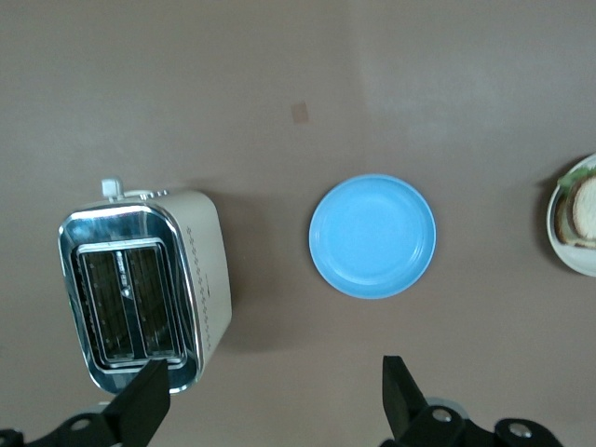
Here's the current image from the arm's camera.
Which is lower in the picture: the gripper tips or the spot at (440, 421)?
the spot at (440, 421)
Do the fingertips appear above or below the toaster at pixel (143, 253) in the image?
below
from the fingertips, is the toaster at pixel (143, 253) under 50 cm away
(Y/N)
Y
